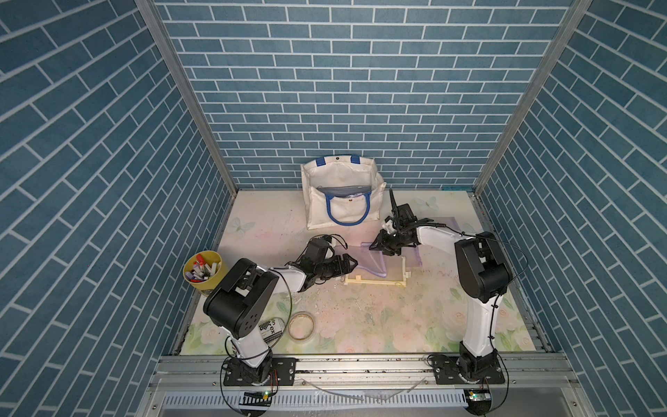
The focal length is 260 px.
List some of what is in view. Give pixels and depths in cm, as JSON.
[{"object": "clear tape roll", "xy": [301, 326], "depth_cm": 83.5}]
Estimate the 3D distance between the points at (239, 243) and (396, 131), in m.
0.784
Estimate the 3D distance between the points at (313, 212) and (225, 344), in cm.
59.8
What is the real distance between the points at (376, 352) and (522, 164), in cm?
86.2
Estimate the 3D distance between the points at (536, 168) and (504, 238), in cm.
32.4
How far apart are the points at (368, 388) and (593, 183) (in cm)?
83.8
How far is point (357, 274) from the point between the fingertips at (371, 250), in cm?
10.5
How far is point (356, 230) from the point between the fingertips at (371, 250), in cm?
12.9
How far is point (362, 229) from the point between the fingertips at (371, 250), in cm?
12.9
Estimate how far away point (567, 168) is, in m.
0.771
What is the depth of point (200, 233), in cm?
100.1
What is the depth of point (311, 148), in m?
1.092
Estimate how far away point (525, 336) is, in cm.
82.8
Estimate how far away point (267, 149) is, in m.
1.095
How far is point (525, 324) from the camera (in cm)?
85.4
